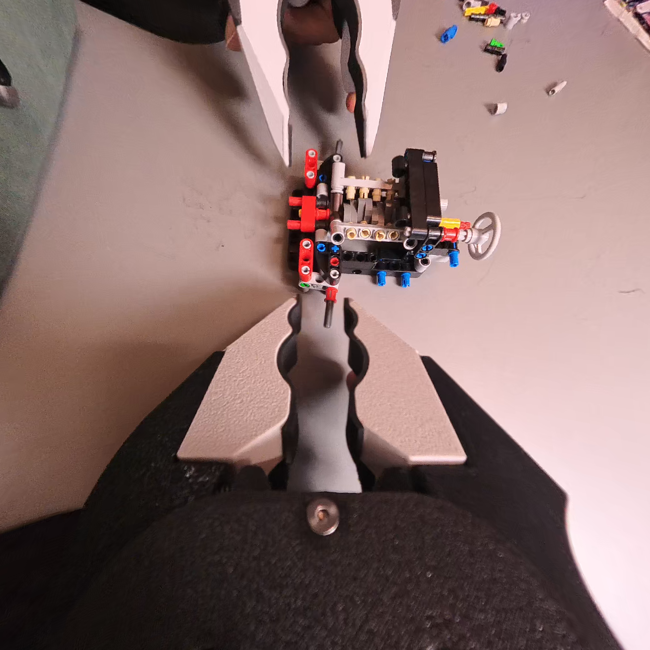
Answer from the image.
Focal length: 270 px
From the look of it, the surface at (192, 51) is 23 centimetres from the camera.
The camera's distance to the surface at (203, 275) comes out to 18 centimetres.
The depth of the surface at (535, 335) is 17 centimetres.
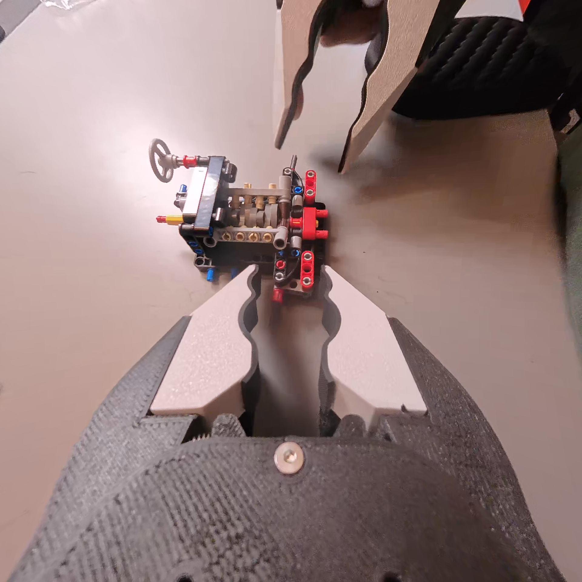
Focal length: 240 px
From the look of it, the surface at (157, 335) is 15 centimetres from the camera.
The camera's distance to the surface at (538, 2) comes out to 25 centimetres.
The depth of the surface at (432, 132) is 22 centimetres.
